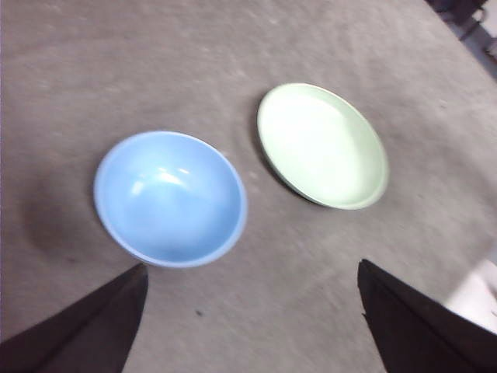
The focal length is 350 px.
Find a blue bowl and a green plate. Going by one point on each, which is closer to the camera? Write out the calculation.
Blue bowl: at (169, 197), depth ≈ 37.2 cm
Green plate: at (322, 145), depth ≈ 51.3 cm
Compare the depths: 37.2 < 51.3
Answer: blue bowl
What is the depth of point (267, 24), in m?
0.600
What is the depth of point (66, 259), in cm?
31.6
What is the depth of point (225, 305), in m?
0.354
